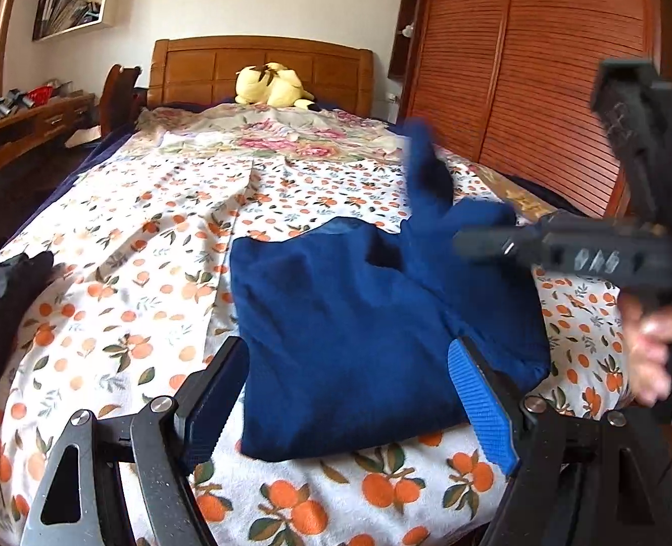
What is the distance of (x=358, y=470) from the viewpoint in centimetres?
18.6

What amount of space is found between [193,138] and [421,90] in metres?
1.267

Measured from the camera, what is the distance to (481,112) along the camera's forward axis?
3.732 ft

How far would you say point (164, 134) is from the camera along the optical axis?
1.029m

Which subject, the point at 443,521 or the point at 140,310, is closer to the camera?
the point at 443,521

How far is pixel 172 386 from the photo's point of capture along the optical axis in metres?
0.222

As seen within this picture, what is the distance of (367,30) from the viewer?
65.11 inches

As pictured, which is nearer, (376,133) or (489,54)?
(489,54)

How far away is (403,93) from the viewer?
5.326 ft

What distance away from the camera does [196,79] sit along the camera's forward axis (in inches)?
56.75

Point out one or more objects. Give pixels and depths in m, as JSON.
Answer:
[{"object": "blue garment", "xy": [355, 327], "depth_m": 0.268}, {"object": "bed", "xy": [128, 276], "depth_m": 0.341}]

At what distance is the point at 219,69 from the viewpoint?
4.813ft

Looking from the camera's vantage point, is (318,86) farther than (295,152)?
Yes

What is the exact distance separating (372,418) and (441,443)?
2.79 inches

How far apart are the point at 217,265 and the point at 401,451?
312 mm

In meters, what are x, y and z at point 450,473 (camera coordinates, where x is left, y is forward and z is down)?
(-0.084, 0.188, 0.152)

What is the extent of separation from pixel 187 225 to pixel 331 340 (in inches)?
12.79

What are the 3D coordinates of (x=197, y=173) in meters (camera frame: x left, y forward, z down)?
(0.340, 0.681, -0.239)
